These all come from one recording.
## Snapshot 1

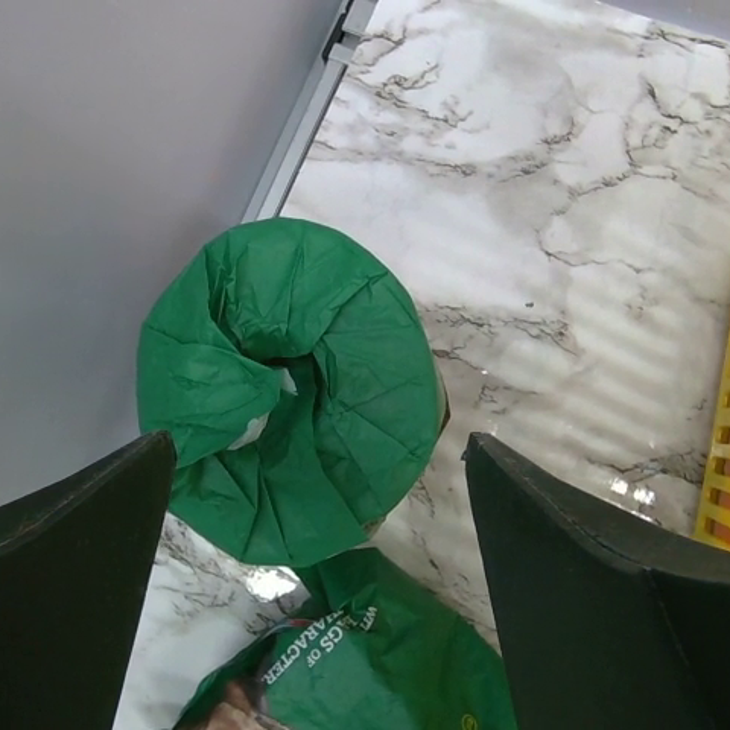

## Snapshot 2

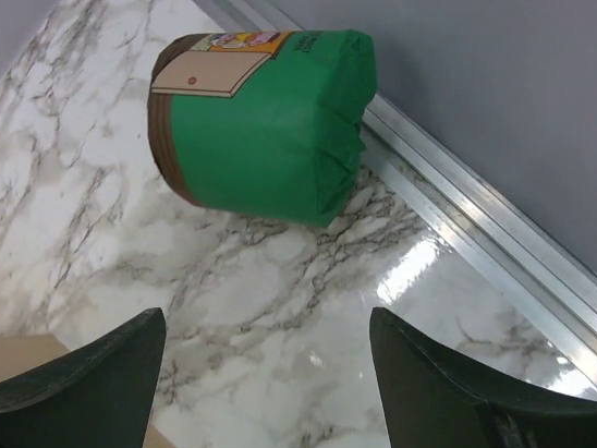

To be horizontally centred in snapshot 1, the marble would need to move left.
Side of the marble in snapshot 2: left.
